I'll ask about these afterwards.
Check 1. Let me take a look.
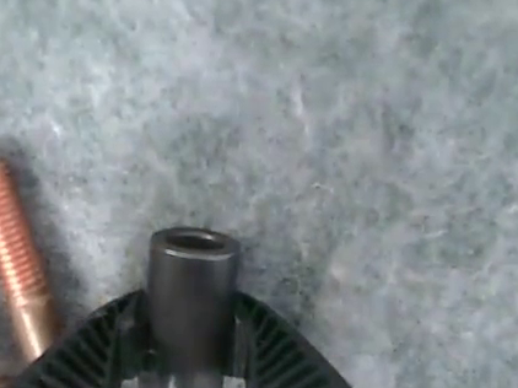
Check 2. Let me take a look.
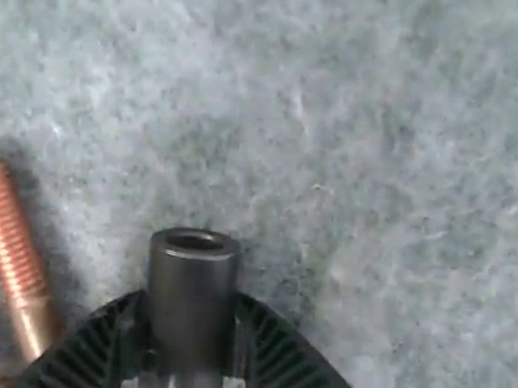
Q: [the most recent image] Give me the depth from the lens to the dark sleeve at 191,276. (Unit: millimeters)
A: 101 millimeters
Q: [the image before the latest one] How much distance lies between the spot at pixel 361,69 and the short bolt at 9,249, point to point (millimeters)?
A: 80 millimeters
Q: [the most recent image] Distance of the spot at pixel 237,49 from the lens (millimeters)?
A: 113 millimeters
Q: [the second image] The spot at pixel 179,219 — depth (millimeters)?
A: 119 millimeters
